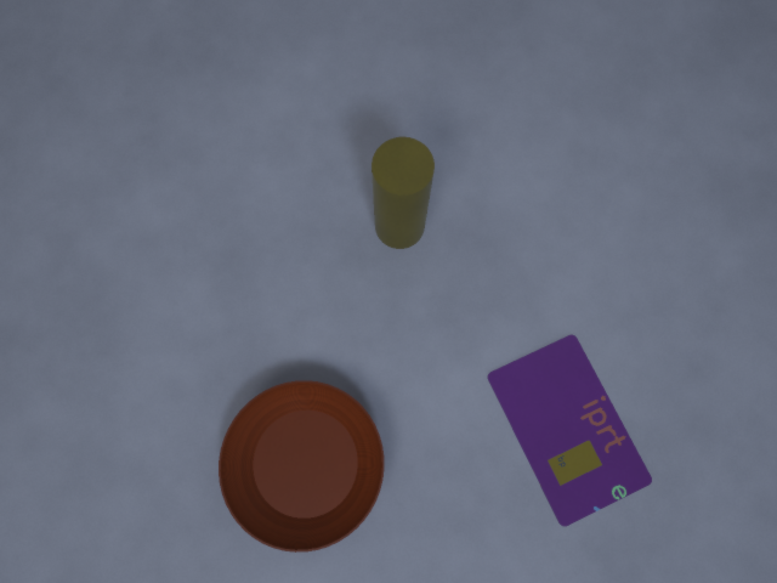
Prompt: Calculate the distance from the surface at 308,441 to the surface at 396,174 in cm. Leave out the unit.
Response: 14.4

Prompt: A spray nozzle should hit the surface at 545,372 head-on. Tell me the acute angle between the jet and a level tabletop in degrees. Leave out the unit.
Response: 90

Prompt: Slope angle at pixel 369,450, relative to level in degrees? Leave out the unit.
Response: 50

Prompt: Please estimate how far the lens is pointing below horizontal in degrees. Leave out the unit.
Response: 76

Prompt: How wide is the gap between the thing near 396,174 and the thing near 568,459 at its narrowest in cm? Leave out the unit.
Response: 8.2

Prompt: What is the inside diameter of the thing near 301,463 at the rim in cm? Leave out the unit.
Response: 7.9

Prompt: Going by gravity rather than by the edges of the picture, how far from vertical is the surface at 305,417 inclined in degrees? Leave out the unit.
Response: 89

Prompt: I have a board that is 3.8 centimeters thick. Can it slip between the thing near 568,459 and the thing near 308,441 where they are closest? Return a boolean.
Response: true

